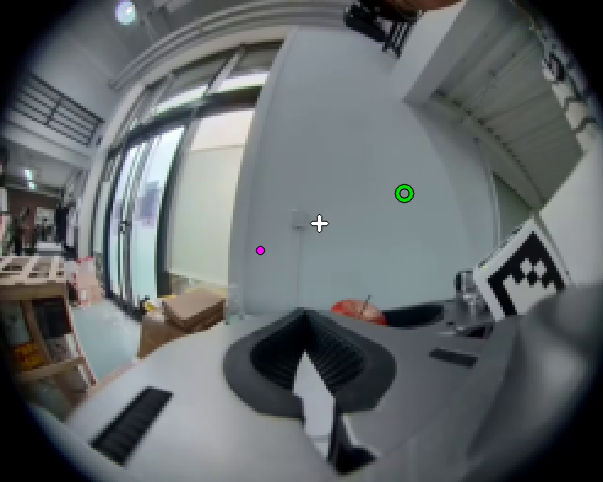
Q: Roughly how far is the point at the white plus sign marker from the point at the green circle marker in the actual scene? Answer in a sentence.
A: It comes to 56.3 cm.
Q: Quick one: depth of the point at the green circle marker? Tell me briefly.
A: 72.7 cm or so.
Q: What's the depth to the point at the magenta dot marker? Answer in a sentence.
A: That's 71.8 cm.
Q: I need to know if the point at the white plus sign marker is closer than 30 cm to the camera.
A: No.
